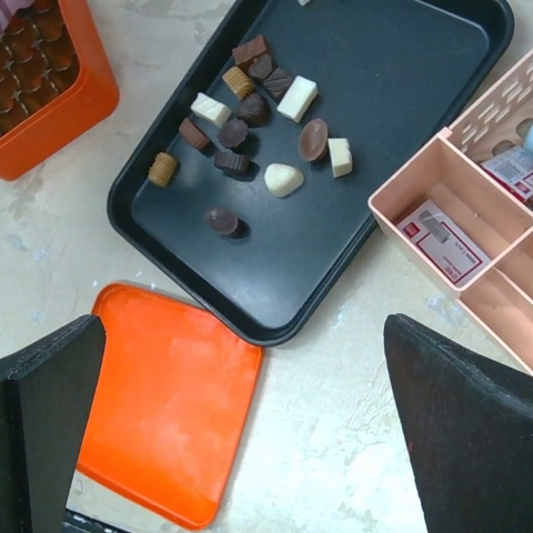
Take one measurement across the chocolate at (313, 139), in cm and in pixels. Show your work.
Actual size ~ 3.6 cm
Endpoints: (313, 119), (313, 161)
Apparent size = 161 - 119 = 42 px
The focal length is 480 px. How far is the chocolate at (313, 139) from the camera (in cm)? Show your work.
Depth = focal length * actual size / apparent size = 480 * 3.6 / 42 = 41.1 cm
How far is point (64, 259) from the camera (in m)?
0.524
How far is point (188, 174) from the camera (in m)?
0.480
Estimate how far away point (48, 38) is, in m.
0.523
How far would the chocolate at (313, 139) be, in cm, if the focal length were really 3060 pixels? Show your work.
Depth = focal length * actual size / apparent size = 3060 * 3.6 / 42 = 262.3 cm
